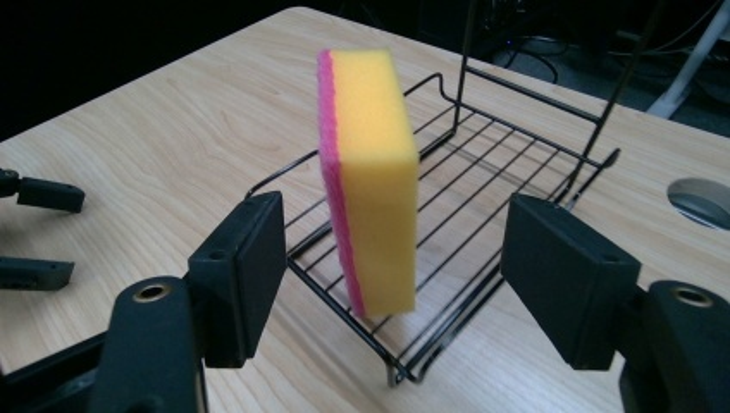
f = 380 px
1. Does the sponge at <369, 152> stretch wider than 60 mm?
No
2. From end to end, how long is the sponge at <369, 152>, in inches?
A ruler laid along the sponge at <369, 152> would read about 4.7 in.
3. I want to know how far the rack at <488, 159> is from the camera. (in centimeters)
The camera is separated from the rack at <488, 159> by 31.1 cm.
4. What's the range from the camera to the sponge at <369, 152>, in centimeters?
In this image, the depth of the sponge at <369, 152> is roughly 11.0 cm.
